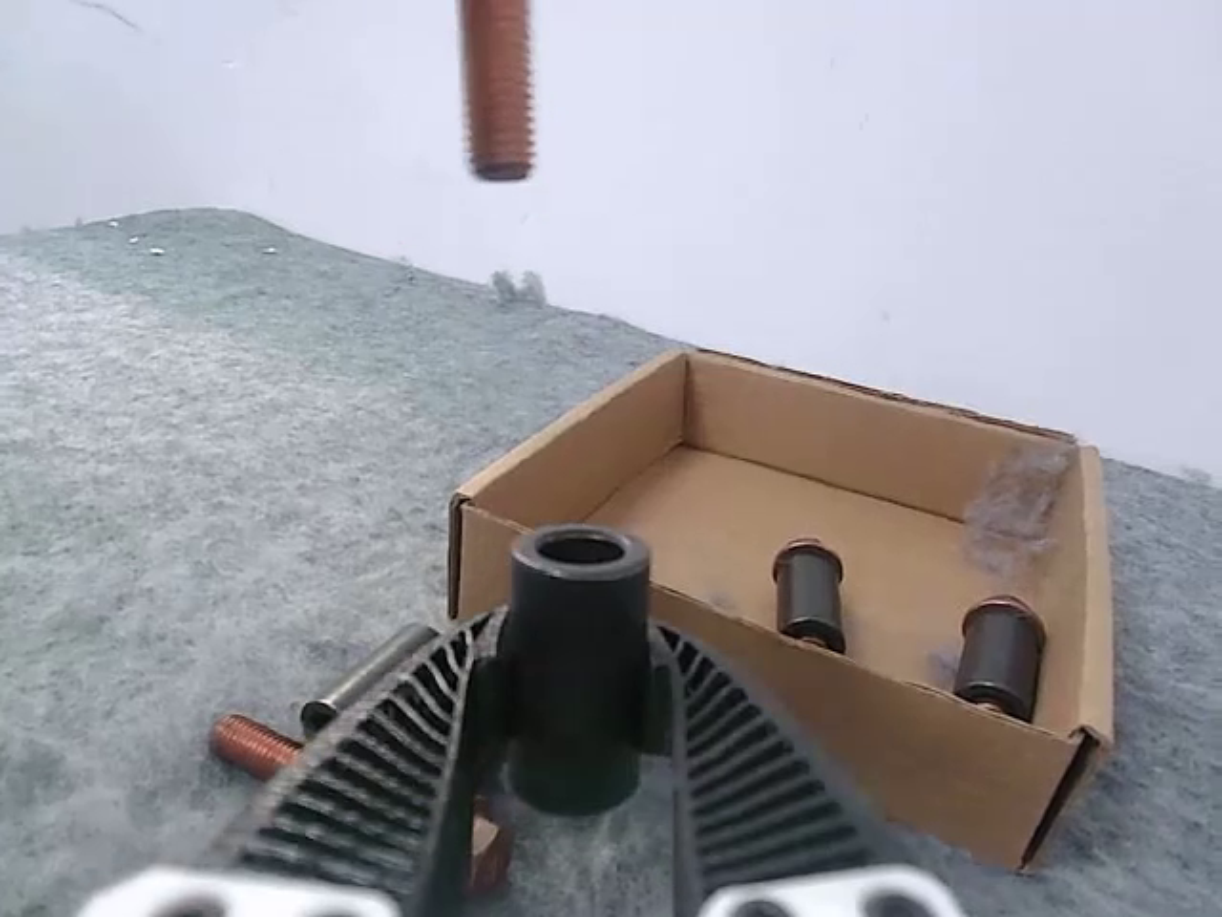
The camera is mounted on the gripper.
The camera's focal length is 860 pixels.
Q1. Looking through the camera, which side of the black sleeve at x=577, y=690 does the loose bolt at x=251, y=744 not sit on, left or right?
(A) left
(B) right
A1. B

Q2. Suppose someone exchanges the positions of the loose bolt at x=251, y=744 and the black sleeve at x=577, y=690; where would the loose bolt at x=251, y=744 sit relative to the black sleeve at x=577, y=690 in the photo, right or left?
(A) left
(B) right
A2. B

